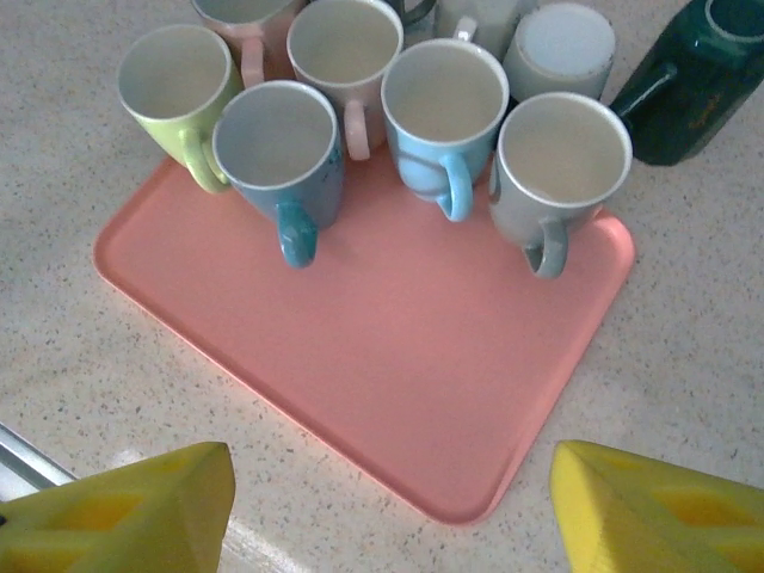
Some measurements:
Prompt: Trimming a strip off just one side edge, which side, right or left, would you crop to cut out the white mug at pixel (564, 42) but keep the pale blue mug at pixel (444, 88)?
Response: right

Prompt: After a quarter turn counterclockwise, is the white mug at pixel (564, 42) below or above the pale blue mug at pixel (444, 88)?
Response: above

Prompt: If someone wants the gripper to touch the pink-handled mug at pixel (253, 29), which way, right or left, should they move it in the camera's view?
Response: left

